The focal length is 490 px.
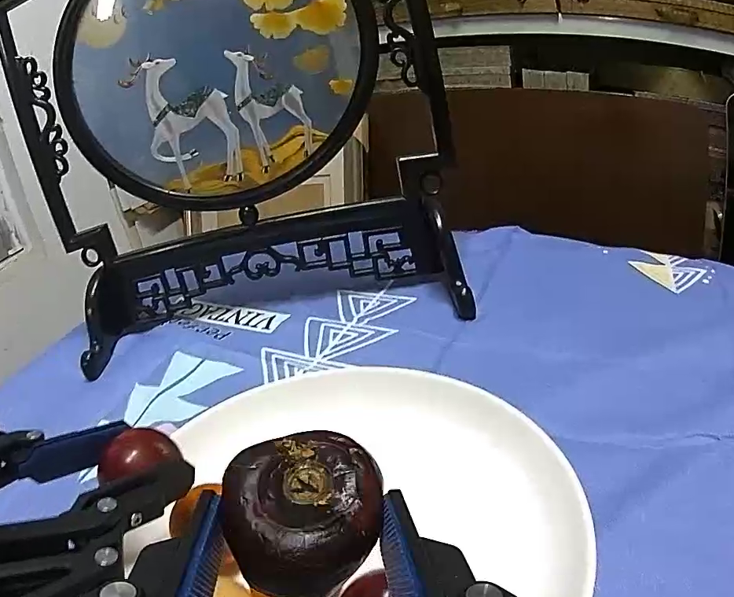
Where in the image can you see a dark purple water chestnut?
[301, 514]

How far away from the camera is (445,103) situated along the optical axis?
16.50 inches

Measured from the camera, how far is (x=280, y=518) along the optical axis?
0.102 metres

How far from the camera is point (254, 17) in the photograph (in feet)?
1.224

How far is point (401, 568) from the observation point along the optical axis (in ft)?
0.289

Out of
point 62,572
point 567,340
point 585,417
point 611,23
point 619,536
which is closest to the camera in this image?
point 62,572

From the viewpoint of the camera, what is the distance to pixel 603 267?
0.482 metres

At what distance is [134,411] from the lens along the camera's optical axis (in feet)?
1.195

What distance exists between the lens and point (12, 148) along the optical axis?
1028mm

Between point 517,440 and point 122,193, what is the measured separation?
4.742 ft

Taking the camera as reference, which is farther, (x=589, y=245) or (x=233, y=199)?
(x=589, y=245)

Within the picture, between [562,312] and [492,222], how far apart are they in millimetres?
759

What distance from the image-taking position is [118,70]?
380mm

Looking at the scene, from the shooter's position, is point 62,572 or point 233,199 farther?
point 233,199

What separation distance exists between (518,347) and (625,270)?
197 millimetres

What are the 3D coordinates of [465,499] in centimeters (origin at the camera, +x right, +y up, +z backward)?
(5.6, -10.7, -24.4)

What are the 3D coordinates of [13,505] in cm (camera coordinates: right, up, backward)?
(-27.1, -15.1, -27.4)

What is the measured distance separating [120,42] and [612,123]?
0.931 m

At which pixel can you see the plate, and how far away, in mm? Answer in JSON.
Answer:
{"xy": [497, 444], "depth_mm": 261}
